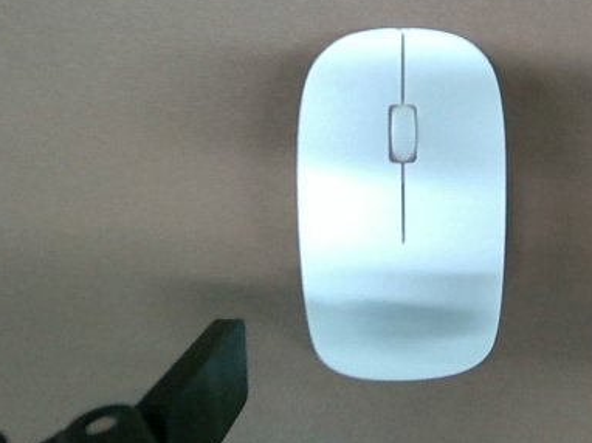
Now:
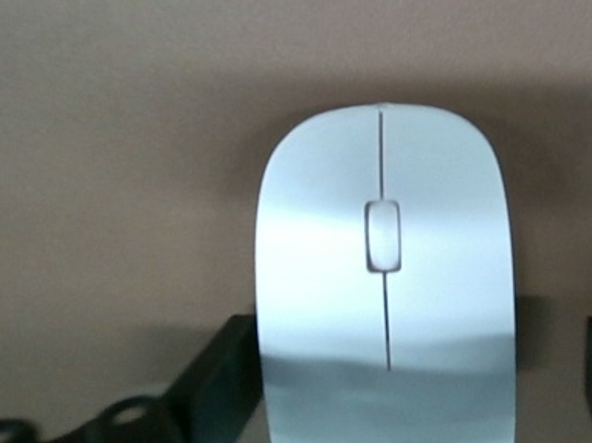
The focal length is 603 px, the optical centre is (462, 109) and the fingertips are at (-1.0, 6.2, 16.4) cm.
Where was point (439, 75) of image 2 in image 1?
[452, 8]
